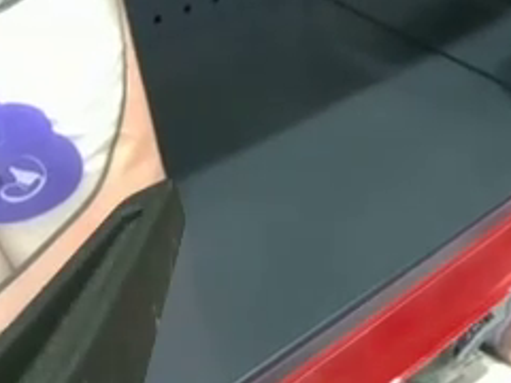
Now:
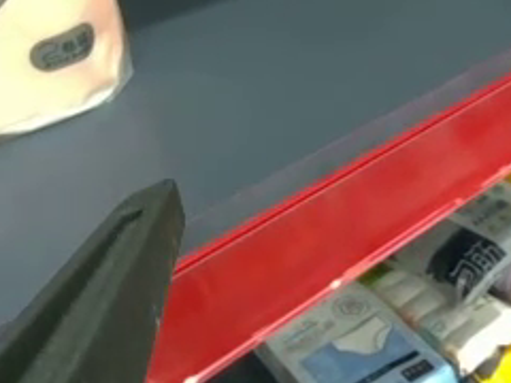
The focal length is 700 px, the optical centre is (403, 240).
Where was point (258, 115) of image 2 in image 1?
[284, 278]
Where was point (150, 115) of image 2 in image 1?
[195, 276]
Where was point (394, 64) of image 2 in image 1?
[395, 225]
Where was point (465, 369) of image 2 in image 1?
out of view
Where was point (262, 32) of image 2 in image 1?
[284, 186]
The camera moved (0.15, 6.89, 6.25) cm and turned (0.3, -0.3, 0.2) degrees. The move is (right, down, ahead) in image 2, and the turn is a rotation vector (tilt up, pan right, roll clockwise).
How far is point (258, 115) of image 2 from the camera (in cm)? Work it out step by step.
Same point in image 1: (284, 278)
Lens distortion: small
With the camera's turn undone = (284, 278) rotated by (-0.3, 0.3, -0.2) degrees = (288, 282)
Parallax in y = 282 - 115 = 167 px
Pixels from centre = 282 - 240 = 42 px
Depth = (focal length * move down - pixels from centre * move ahead) / parallax = (700 * 6.89 - 42 * 6.25) / 167 = (4823 - 262.5) / 167 = 4560.5 / 167 = 27.3 cm
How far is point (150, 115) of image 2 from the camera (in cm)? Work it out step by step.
Same point in image 1: (195, 276)
Lens distortion: small
With the camera's turn undone = (195, 276) rotated by (-0.3, 0.3, -0.2) degrees = (199, 280)
Parallax in y = 280 - 115 = 165 px
Pixels from centre = 280 - 240 = 40 px
Depth = (focal length * move down - pixels from centre * move ahead) / parallax = (700 * 6.89 - 40 * 6.25) / 165 = (4823 - 250) / 165 = 4573 / 165 = 27.7 cm
